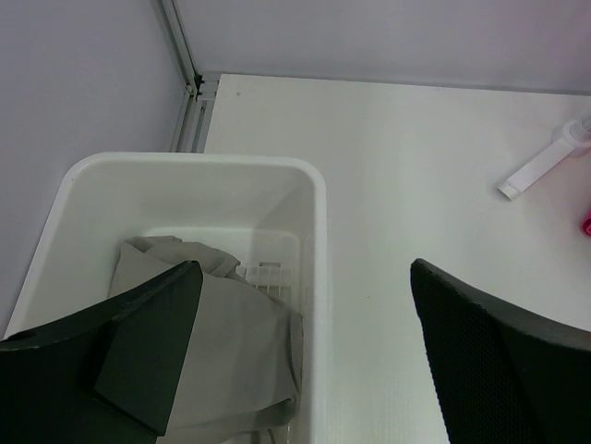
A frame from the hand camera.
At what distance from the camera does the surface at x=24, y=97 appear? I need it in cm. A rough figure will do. 32cm
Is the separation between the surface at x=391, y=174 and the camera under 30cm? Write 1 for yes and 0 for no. 0
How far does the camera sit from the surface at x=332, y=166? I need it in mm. 585mm
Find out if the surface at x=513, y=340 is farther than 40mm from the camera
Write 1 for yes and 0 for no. 1
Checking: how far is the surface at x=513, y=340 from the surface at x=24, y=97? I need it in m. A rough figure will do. 0.41m
